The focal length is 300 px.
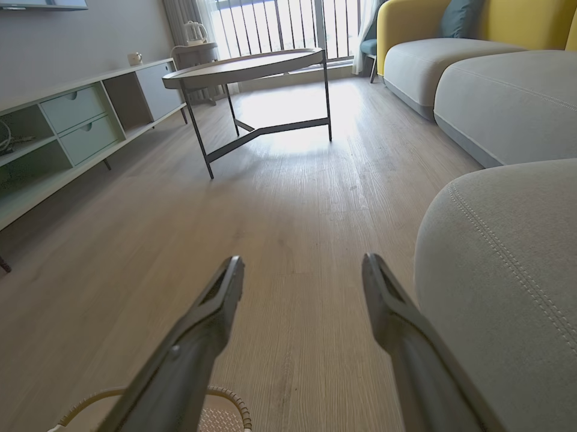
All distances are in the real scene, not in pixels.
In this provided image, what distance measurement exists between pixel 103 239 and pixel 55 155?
1.772 ft

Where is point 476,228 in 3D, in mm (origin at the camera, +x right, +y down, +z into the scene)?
(232, 16, 355)

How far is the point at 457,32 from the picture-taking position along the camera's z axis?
189.4 cm

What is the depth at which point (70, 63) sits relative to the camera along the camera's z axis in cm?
179.8

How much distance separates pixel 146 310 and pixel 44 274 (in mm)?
531

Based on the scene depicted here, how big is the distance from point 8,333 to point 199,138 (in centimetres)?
94.8

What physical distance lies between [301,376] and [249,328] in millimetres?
172

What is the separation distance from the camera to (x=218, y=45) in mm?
2926

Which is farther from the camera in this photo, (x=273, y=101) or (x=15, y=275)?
(x=273, y=101)

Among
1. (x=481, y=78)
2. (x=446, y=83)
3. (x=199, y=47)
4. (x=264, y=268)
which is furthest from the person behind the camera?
(x=199, y=47)

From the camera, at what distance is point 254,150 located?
66.83 inches

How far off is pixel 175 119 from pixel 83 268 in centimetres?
204.7

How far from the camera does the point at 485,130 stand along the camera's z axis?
3.208ft

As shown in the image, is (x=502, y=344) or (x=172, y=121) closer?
(x=502, y=344)

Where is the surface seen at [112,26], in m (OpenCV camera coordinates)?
(-1.287, -1.394, 2.155)

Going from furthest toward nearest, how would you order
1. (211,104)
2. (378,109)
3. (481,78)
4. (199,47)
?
(211,104), (199,47), (378,109), (481,78)

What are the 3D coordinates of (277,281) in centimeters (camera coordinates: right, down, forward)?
(-2.7, 17.6, 80.5)

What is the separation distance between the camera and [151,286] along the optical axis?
88.8 centimetres

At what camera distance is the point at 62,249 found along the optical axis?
45.92 inches

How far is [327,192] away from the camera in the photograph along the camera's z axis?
1.160m

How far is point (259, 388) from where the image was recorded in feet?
1.878

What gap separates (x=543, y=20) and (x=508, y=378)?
5.952 ft
